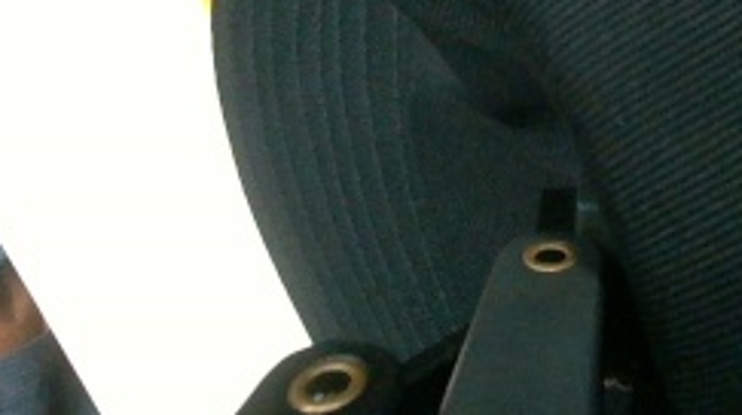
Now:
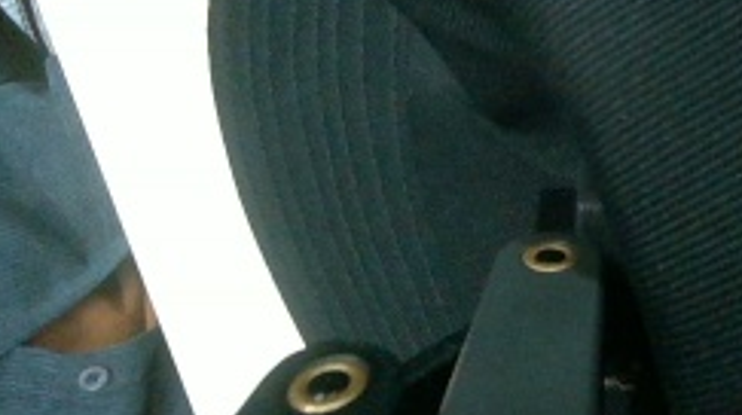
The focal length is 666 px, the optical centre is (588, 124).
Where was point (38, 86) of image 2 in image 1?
out of view
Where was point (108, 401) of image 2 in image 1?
out of view
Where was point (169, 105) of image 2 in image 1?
[28, 89]
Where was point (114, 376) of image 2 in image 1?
[1, 393]
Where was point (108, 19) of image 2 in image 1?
out of view
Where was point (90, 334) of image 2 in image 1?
out of view
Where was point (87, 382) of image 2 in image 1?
out of view
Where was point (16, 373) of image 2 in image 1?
out of view
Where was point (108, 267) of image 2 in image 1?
out of view
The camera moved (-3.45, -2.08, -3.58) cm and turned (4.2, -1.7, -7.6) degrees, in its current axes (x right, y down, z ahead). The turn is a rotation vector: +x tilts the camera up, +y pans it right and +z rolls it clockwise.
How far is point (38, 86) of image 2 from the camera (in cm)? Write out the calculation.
Match in image 1: out of view, so can't triangulate
Depth by eye ≈ 45.2 cm
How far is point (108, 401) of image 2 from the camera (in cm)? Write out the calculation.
Match in image 1: out of view, so can't triangulate
Depth by eye ≈ 35.0 cm
